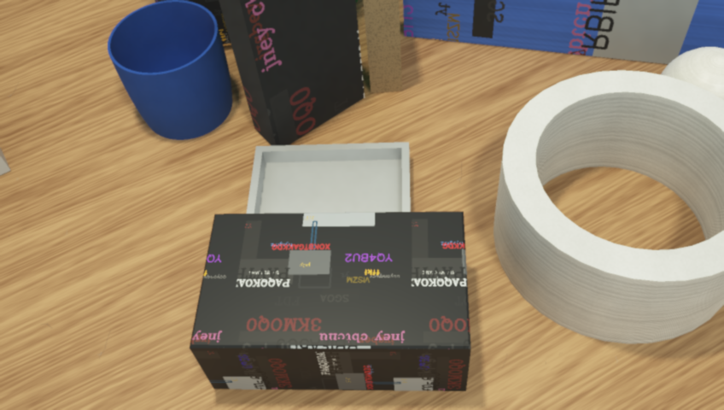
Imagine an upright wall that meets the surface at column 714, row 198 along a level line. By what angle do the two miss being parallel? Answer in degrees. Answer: about 0°
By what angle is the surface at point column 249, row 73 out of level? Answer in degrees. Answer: about 90°
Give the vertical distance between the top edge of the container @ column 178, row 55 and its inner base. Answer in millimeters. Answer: about 41 mm
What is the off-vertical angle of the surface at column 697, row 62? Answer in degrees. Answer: about 67°
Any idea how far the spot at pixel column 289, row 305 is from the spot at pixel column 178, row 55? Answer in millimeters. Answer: about 177 mm
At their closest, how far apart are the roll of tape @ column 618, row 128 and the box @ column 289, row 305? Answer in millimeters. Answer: about 17 mm
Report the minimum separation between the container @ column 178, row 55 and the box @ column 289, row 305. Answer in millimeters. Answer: about 76 mm
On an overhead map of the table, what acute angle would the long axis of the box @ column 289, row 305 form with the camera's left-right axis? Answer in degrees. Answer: about 2°
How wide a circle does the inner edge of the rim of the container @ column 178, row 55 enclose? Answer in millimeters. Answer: about 49 mm
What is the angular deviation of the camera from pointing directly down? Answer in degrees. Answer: about 36°
